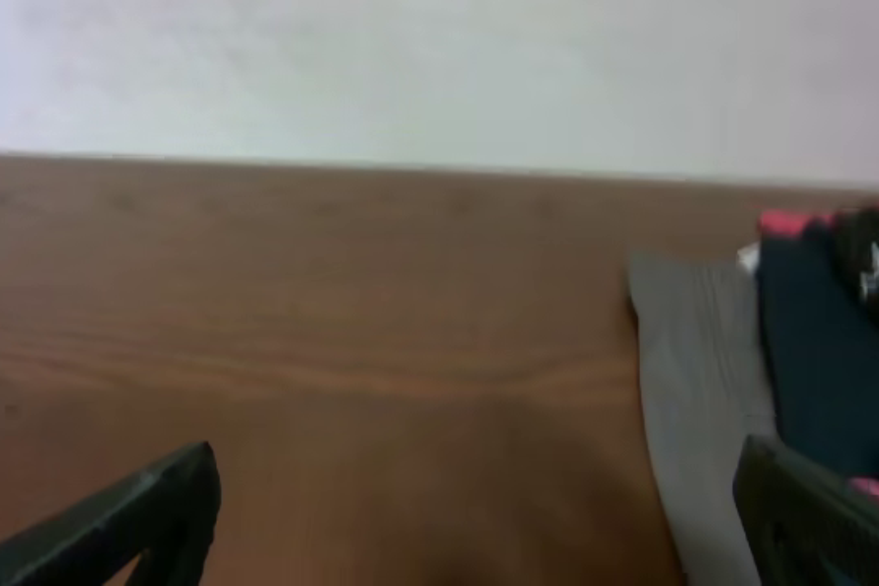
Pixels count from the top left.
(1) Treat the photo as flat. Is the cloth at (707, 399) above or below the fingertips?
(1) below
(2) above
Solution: 2
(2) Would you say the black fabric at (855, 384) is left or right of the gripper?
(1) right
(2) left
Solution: 1
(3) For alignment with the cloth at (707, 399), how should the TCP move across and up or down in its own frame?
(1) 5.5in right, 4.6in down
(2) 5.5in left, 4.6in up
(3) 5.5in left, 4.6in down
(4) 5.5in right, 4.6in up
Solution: 1
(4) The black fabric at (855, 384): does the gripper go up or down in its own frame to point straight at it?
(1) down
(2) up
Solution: 1
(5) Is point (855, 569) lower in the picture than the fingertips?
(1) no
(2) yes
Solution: 2
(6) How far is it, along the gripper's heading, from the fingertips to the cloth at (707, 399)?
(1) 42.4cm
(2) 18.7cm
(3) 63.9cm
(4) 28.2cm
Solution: 2
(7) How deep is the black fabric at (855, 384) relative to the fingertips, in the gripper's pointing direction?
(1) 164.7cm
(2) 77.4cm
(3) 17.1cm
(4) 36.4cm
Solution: 3
